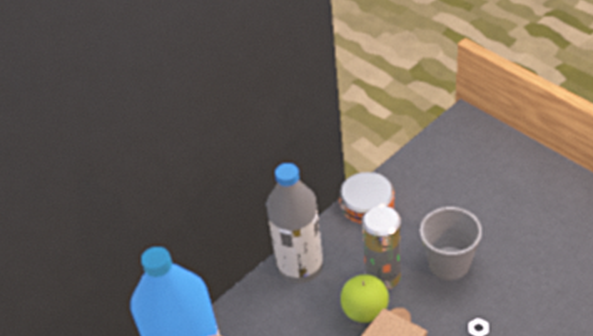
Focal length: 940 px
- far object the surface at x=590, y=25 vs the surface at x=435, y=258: surface at x=590, y=25
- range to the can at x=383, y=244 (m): 1.3
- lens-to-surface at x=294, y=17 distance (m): 1.8
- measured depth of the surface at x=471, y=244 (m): 1.4
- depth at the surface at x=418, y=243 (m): 1.4
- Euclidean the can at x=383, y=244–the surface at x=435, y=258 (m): 0.1
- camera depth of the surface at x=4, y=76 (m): 1.4
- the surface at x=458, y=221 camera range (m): 1.4
